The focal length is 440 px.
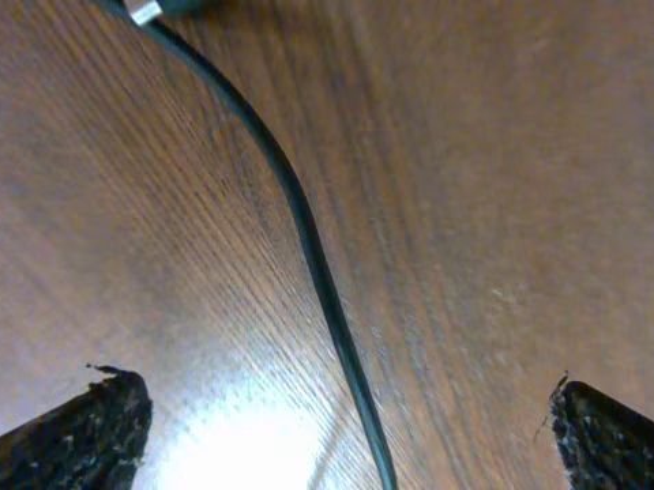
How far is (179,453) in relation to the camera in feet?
0.500

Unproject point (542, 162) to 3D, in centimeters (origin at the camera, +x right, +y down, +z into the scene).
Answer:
(6.6, -2.5, 13.0)

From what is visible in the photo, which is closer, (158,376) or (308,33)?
(308,33)

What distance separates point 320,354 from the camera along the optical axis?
145 millimetres

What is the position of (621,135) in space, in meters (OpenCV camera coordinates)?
(0.092, -0.034, 0.130)

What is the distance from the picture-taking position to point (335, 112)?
0.380 feet

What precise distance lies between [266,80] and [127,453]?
3.44 inches

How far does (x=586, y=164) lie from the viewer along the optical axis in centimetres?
13.2

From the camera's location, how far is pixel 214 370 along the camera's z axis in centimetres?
14.1

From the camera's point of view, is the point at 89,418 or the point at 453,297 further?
the point at 453,297

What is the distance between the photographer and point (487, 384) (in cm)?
16.3

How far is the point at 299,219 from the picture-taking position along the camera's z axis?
0.125m

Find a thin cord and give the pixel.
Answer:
[296, 217]

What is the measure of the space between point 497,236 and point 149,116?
0.345 feet

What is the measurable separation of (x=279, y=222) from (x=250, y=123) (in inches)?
1.11

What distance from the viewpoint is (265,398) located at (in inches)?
5.85

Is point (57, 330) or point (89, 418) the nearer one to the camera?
point (89, 418)

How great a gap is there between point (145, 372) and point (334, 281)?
0.064m
